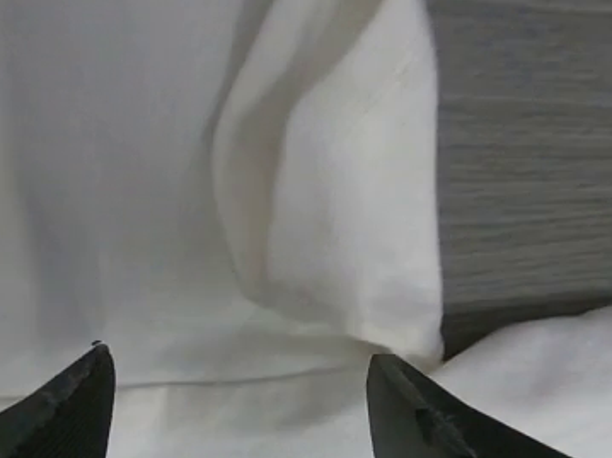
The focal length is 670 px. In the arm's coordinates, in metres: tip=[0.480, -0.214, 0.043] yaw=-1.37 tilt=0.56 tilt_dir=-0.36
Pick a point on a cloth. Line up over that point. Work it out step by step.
Cloth: pixel (41, 113)
Where the gripper would land: (215, 318)
Gap right in the picture ≈ -0.036 m
Gap up in the picture ≈ 0.053 m
Picture right, in the arm's axes = (cos(yaw), sin(yaw)) = (cos(-1.37), sin(-1.37)) = (0.199, -0.980)
Picture up, in the arm's axes = (-sin(yaw), cos(yaw)) = (0.980, 0.199)
Move = gap right × picture right + gap up × picture up = -0.036 × (0.199, -0.980) + 0.053 × (0.980, 0.199) = (0.045, 0.046) m
New position = tip + move = (0.480, -0.214) + (0.045, 0.046) = (0.525, -0.168) m
Length of the move = √(0.045² + 0.046²) = 0.064 m
Lined up already (within 0.02 m)? 0.064 ≥ 0.02, so no
